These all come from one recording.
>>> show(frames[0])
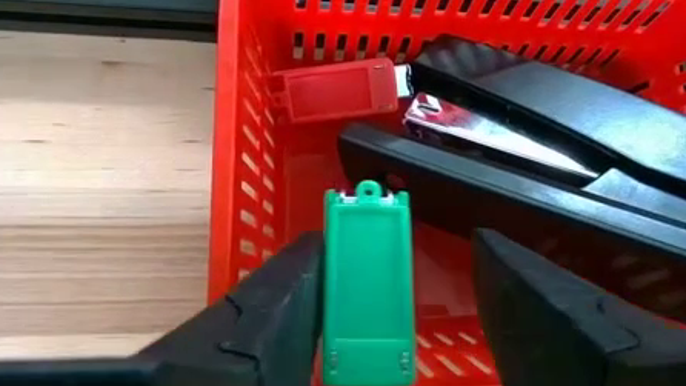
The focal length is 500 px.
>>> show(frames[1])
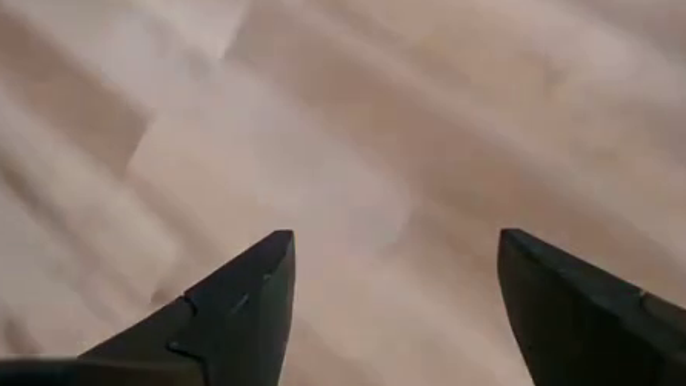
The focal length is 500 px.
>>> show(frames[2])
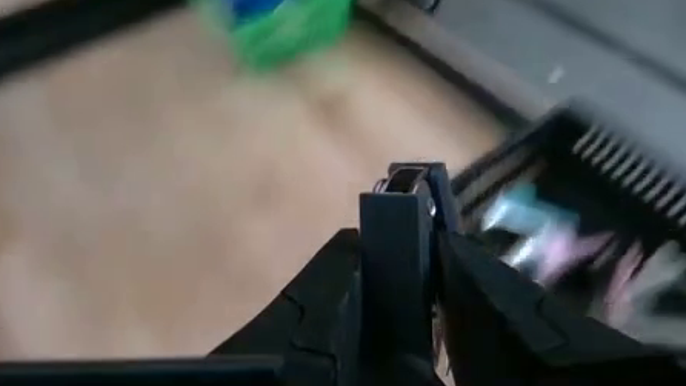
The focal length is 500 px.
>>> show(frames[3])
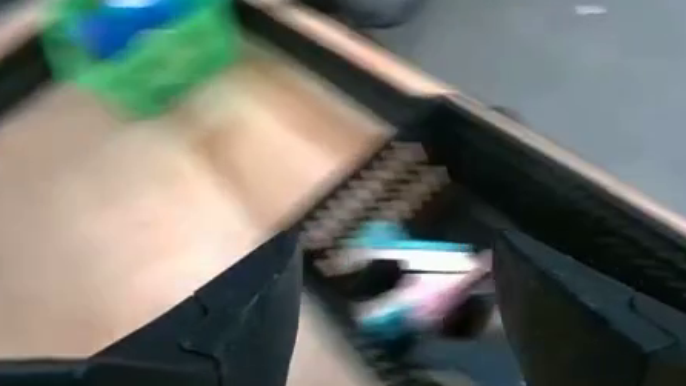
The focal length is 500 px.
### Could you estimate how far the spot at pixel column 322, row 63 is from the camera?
The spot at pixel column 322, row 63 sits about 33.4 cm away.

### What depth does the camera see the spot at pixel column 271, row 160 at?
31.3 cm.

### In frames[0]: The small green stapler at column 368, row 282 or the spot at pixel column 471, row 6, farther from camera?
The spot at pixel column 471, row 6 sits farther back.

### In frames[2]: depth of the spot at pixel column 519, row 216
It's 27.4 cm away.

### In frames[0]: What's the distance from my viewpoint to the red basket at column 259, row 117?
Roughly 13.2 cm from the viewpoint.

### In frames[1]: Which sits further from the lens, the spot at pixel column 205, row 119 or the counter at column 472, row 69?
The spot at pixel column 205, row 119, I'd say.

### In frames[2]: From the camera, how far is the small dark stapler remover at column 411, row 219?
I'd estimate 8.6 cm.

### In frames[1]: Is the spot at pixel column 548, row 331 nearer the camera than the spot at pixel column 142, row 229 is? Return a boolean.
true

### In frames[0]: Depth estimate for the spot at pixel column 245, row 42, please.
I'd estimate 12.1 cm.

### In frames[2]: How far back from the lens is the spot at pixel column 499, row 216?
About 27.1 cm from the camera.

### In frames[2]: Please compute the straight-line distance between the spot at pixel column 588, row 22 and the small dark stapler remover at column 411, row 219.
I'd say 205.3 cm.

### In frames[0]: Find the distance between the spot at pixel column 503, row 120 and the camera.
I'd estimate 12.7 cm.

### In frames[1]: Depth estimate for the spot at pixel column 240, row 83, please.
23.7 cm or so.

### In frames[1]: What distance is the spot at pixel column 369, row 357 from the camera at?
Estimated at 21.7 cm.

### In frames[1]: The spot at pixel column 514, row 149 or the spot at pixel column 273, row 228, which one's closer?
It looks like the spot at pixel column 514, row 149 is nearer.

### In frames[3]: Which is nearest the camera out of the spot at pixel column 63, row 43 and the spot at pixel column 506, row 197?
The spot at pixel column 506, row 197, by the look of it.

